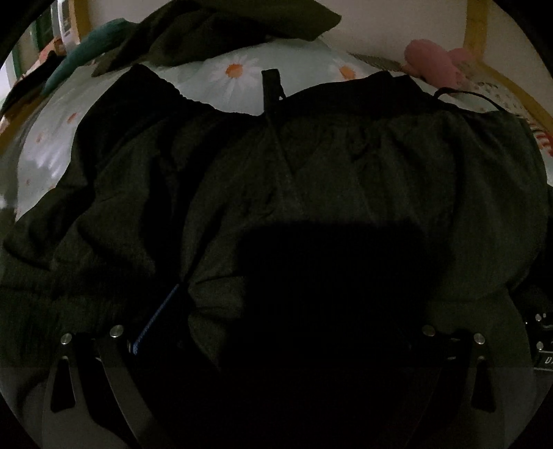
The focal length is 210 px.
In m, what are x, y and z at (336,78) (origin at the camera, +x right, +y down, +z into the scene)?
(0.082, -0.200, 0.222)

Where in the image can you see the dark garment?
(346, 180)

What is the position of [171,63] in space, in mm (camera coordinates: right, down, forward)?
(-151, -246, 213)

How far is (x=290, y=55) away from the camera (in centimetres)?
22.8

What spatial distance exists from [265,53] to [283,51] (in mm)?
25

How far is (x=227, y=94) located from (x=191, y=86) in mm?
58

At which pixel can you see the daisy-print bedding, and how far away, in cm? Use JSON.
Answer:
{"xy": [235, 83], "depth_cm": 21.7}

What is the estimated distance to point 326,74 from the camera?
0.728ft

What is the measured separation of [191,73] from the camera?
0.218 m

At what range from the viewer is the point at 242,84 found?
21.7 centimetres

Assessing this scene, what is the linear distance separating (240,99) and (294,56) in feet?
0.385

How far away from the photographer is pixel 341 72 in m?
0.224

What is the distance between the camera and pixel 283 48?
23.2 cm

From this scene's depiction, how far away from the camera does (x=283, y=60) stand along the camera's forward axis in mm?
225

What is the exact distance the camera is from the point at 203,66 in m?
0.220

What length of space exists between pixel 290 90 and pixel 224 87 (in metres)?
0.081
